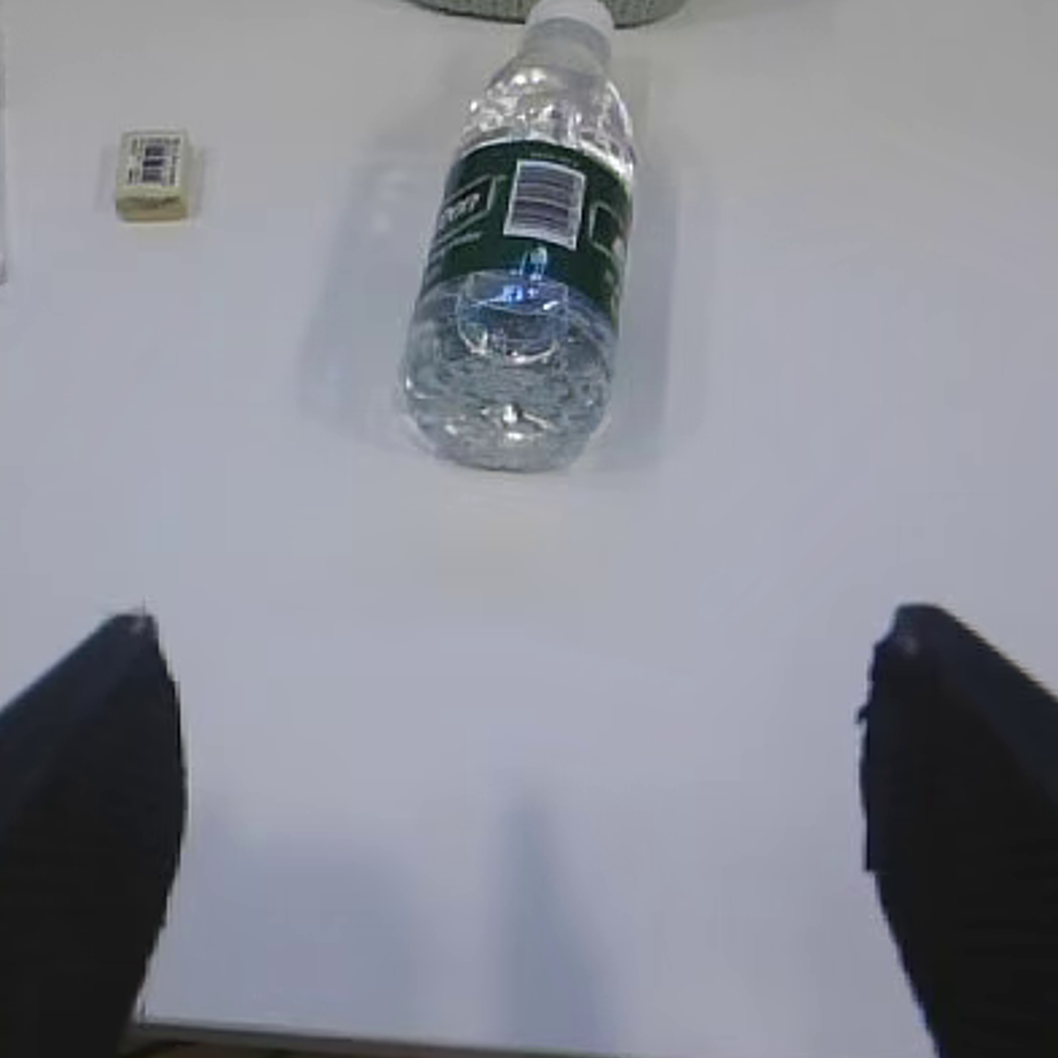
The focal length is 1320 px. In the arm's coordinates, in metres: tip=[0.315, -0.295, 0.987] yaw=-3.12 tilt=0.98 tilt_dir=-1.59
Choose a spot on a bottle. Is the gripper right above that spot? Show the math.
Bottle: pixel (510, 348)
Going straight down, the gripper lands at: (458, 984)
Offset right in the picture ≈ 0.012 m
Offset up in the picture ≈ 0.151 m
Picture right, in the arm's axes = (cos(yaw), sin(yaw)) = (cos(-3.12), sin(-3.12)) = (-1.000, -0.022)
Picture up, in the arm's axes = (-sin(yaw), cos(yaw)) = (0.022, -1.000)
Move = offset right × picture right + offset up × picture up = 0.012 × (-1.000, -0.022) + 0.151 × (0.022, -1.000) = (-0.009, -0.151) m
Target = tip + move = (0.315, -0.295) + (-0.009, -0.151) = (0.306, -0.446) m
Distance to move = √((-0.009)² + (-0.151)²) = 0.151 m
Lined up (within 0.02 m)? 0.151 ≥ 0.02, so no
